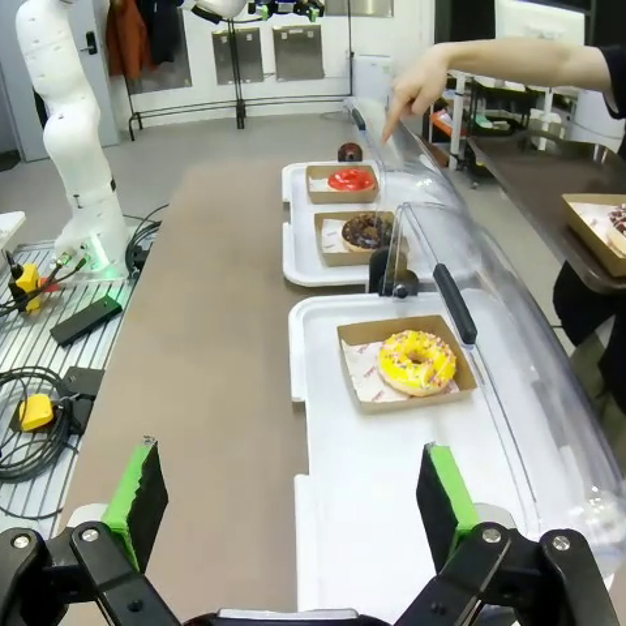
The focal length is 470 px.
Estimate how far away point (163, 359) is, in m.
0.63
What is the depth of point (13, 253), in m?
1.17
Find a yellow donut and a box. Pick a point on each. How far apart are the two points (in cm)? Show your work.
Yellow donut: at (416, 361), depth ~ 55.6 cm
Box: at (361, 333), depth ~ 59.7 cm
Gap across the image ~ 7.0 cm
Depth gap = 59.7 - 55.6 = 4.1 cm
Total distance = sqrt(gap across the image**2 + depth gap**2) = sqrt(7.0**2 + 4.1**2) = 8.1 cm
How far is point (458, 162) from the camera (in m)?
3.00
